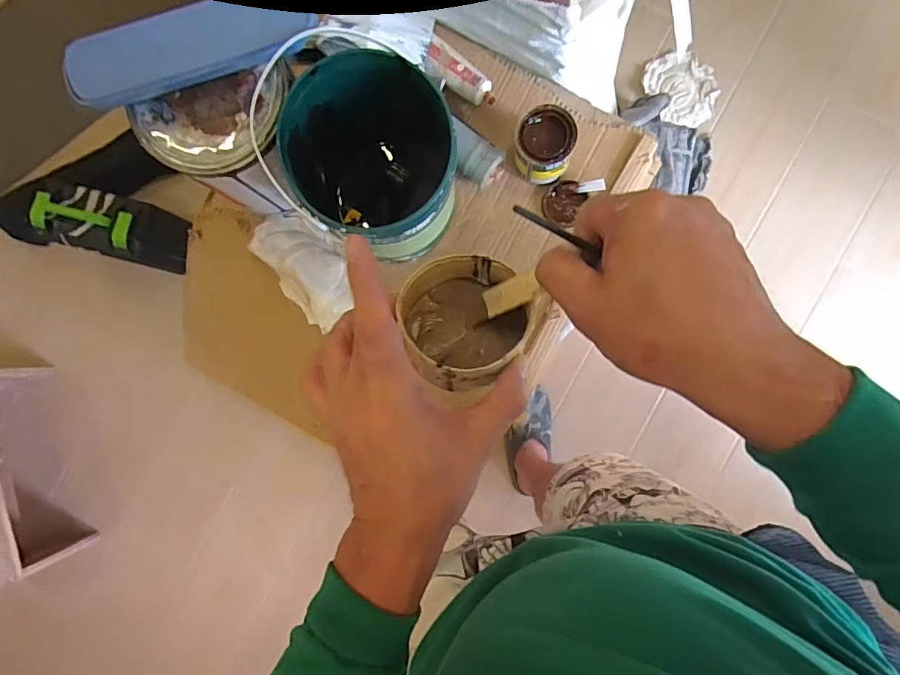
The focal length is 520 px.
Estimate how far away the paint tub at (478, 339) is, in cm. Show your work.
Edge pixels: (394, 307), (550, 306)
True size ≈ 10.6 cm
Apparent size = sqrt((550 - 394)^2 + (307 - 306)^2) = 156 px
Distance = focal length * true size / apparent size = 520 * 10.6 / 156 = 35.3 cm
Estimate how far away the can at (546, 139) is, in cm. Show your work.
Edge pixels: (546, 103), (546, 184)
True size ≈ 10.1 cm
Apparent size = 184 - 103 = 81 px
Distance = focal length * true size / apparent size = 520 * 10.1 / 81 = 64.8 cm
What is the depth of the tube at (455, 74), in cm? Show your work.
Edge pixels: (427, 49), (494, 100)
True size ≈ 11.0 cm
Apparent size = sqrt((494 - 427)^2 + (100 - 49)^2) = 84 px
Distance = focal length * true size / apparent size = 520 * 11.0 / 84 = 68.1 cm
